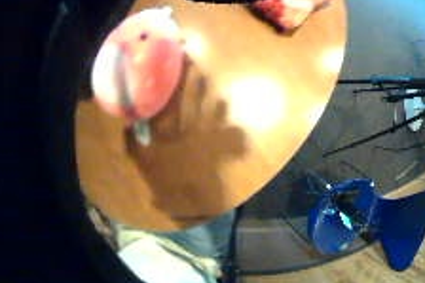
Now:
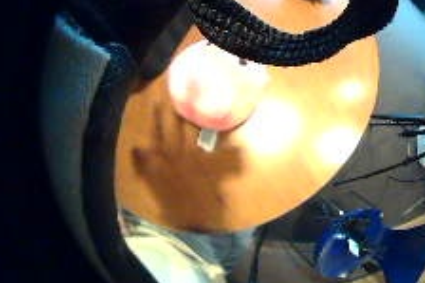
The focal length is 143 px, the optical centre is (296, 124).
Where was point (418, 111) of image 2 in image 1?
[403, 74]
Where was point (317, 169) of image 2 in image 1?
[273, 146]
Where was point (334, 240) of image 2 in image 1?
[325, 215]
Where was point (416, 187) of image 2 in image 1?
[406, 152]
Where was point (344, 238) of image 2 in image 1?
[334, 213]
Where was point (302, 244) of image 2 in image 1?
[295, 219]
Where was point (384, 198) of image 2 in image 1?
[374, 165]
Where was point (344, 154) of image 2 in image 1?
[307, 124]
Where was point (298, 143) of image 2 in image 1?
[244, 116]
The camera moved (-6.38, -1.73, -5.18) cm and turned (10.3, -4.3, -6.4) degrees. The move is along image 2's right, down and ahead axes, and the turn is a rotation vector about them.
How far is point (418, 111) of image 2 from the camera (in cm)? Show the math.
In image 1: (403, 74)
Lens distortion: too large to triangulate
Depth ≈ 154.5 cm
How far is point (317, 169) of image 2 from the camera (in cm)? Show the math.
In image 1: (273, 146)
Lens distortion: small
Without the rotation = (273, 146) rotated by (-10.3, 4.3, 6.4) degrees = (279, 171)
Disparity in x = 279 − 317 = -38 px
Pixels from centre = 279 − 296 = -17 px
Depth = (focal length × move right − pixels from centre × move ahead) / disparity = (143 × (-6.38) − (-17) × (-5.18)) / (-38) = (-912.34 − 88.06) / (-38) = -1000.4 / (-38) = 26.3 cm
